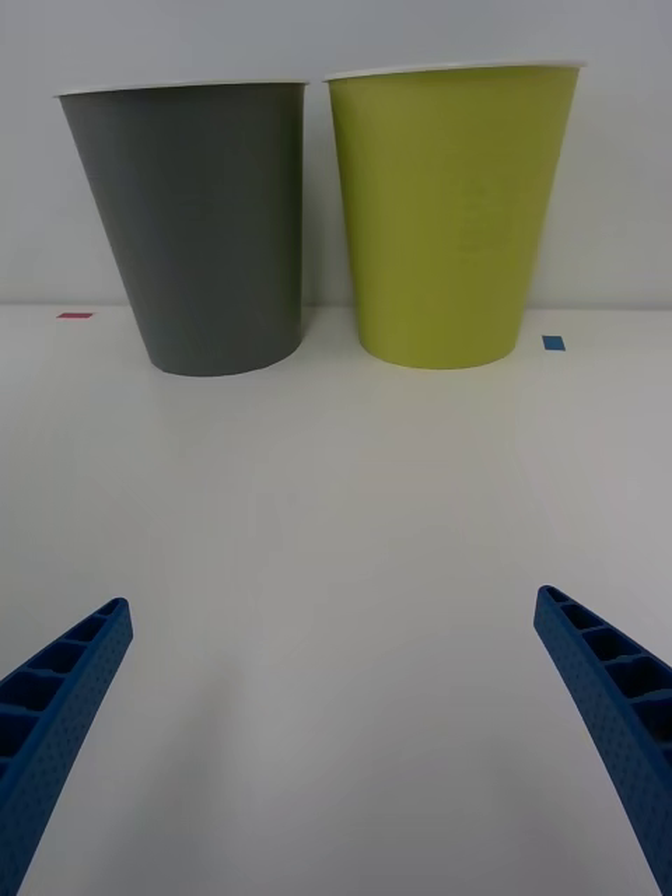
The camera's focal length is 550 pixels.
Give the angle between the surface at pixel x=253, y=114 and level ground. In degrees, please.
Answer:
~82 deg.
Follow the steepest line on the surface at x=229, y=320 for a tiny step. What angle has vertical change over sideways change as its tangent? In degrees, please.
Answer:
~85 deg.
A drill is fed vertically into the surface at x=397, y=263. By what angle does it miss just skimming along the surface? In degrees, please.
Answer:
~4 deg.
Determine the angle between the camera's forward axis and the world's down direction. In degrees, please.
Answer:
~57 deg.
